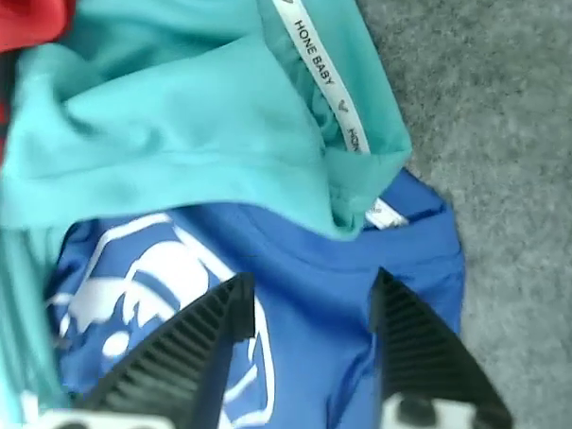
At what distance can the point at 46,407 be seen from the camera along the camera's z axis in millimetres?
184

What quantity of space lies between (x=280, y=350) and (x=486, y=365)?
106 mm

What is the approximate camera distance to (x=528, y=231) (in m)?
0.195

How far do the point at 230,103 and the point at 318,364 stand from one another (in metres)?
0.120

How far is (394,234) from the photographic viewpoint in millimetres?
194

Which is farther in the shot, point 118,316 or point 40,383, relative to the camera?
point 118,316

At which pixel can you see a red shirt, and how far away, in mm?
[20,18], 148 mm

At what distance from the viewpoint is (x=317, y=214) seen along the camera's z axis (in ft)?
0.485

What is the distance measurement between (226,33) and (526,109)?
12.8 centimetres

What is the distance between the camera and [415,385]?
3.31 inches

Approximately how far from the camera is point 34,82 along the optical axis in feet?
0.462

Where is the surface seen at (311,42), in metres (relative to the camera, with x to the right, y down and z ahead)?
(0.010, -0.070, 0.174)

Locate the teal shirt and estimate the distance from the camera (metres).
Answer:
(186, 117), 0.145 metres

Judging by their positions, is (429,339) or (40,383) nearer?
(429,339)

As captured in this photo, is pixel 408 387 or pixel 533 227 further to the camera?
pixel 533 227

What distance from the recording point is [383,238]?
195 mm

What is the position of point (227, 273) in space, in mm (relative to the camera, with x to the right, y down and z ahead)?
(-27, 27, 193)

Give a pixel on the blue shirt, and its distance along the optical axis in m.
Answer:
[308,267], 0.203 m

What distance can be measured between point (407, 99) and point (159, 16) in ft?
0.348

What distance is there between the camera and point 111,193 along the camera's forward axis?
0.172 metres
